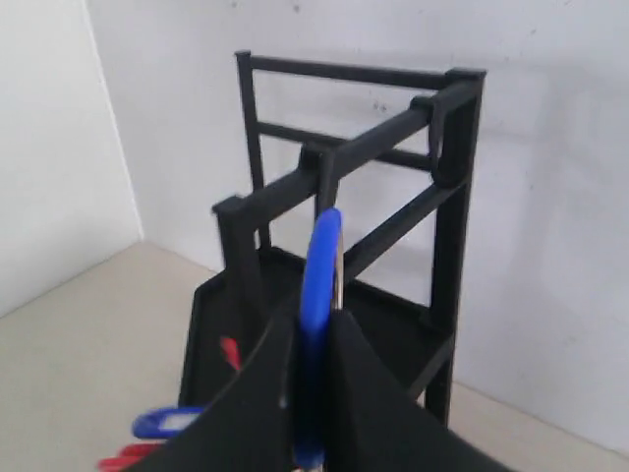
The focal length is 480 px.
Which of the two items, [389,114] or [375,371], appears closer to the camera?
[375,371]

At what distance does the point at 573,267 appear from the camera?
444 millimetres

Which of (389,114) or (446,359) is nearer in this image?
(446,359)

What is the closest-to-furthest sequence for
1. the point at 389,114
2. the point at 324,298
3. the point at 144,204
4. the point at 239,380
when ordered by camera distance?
the point at 239,380 → the point at 324,298 → the point at 389,114 → the point at 144,204

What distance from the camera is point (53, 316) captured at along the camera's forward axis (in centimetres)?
78.1

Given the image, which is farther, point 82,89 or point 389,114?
point 82,89

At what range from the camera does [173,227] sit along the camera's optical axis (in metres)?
0.881

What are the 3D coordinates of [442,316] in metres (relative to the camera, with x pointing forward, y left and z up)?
(0.410, -0.109, -0.084)

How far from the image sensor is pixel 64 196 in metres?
0.812

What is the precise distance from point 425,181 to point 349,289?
13.5cm

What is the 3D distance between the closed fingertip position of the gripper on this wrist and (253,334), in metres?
0.089

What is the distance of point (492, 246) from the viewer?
1.596 feet

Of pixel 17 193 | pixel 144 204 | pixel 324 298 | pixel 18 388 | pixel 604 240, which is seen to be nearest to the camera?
pixel 324 298

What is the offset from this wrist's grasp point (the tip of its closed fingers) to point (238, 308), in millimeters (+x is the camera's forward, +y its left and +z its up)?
(77, 30, -5)

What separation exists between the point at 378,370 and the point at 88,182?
0.853 m

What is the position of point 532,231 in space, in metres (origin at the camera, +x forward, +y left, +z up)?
(0.454, -0.204, -0.014)

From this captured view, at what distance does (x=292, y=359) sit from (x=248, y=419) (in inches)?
0.84

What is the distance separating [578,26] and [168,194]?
2.176ft

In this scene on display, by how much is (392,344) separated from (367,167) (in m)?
0.205

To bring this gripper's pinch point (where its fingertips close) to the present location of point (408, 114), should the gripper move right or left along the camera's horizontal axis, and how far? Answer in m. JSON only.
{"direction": "right", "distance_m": 0.053}

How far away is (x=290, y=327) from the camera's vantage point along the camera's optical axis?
103 millimetres

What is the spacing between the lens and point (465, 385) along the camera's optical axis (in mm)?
593

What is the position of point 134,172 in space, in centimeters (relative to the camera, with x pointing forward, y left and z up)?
(88.4, 32.5, 8.0)

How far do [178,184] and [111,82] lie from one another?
0.198m

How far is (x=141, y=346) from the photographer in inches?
27.53

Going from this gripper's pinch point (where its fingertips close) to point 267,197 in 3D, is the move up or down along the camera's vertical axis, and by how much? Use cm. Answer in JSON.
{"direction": "up", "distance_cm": 3.9}

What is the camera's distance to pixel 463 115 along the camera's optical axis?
31.5cm
